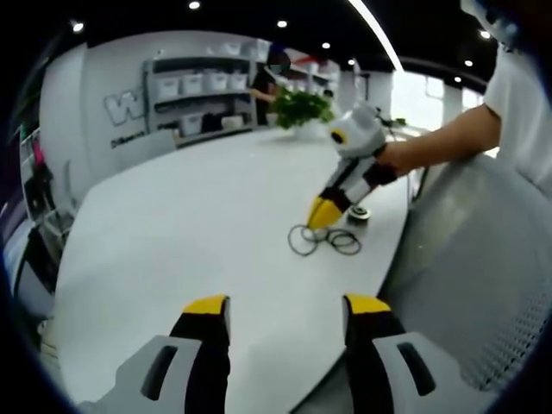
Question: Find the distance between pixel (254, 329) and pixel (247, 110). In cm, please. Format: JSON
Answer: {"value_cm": 331.7}

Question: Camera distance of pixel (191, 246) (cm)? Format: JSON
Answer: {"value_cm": 26.0}

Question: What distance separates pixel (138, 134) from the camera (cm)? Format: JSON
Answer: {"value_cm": 171.0}

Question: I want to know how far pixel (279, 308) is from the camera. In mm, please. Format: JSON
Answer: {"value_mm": 177}

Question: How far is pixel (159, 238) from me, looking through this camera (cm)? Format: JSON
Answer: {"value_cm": 27.3}

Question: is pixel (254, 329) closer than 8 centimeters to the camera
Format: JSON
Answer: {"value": false}

